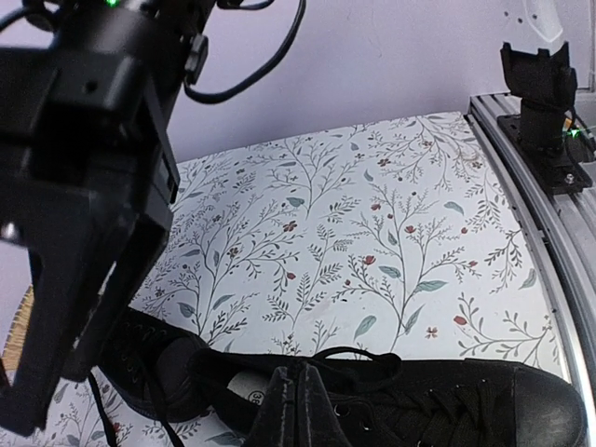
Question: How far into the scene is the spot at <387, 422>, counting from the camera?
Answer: 13.6 centimeters

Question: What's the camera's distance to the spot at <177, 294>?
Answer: 34.8 centimeters

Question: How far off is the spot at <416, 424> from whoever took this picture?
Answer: 13.1 centimeters

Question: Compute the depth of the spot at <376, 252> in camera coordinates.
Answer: 30.5 centimeters

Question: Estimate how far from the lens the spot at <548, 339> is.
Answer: 17.4 centimeters

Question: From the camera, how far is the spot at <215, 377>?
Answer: 19.1 centimeters

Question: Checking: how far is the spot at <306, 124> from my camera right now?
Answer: 62.4 centimeters

